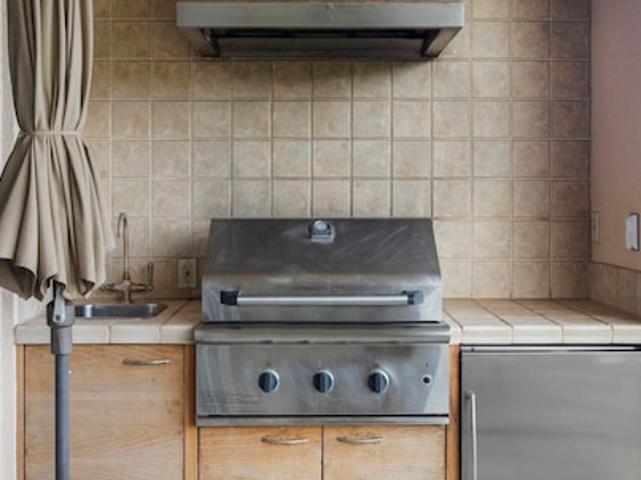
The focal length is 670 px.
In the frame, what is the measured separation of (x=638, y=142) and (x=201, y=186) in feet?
5.10

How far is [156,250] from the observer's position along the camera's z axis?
8.44 feet

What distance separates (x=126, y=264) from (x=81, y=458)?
769 millimetres

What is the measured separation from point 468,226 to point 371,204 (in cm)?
39

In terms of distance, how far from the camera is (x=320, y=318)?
210 cm

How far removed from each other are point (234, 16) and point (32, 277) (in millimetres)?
961

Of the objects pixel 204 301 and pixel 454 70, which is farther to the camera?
pixel 454 70

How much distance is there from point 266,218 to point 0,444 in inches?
44.9

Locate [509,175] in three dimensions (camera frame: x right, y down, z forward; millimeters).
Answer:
(731, -250, 2582)

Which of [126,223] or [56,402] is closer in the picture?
[56,402]

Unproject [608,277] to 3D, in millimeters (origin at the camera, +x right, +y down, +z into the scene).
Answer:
(1047, 134, 2451)

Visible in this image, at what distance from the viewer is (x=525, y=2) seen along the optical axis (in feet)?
8.36

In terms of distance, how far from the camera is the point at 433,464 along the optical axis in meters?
2.06

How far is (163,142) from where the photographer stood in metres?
2.54

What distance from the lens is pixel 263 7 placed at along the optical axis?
79.8 inches

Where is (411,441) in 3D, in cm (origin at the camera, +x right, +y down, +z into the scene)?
(27, 61, 206)

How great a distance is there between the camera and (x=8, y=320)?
2.05m

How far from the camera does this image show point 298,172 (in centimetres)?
255

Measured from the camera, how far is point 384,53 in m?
2.45

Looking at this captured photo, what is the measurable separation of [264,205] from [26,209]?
1.03 metres

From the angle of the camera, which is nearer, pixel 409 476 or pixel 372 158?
pixel 409 476
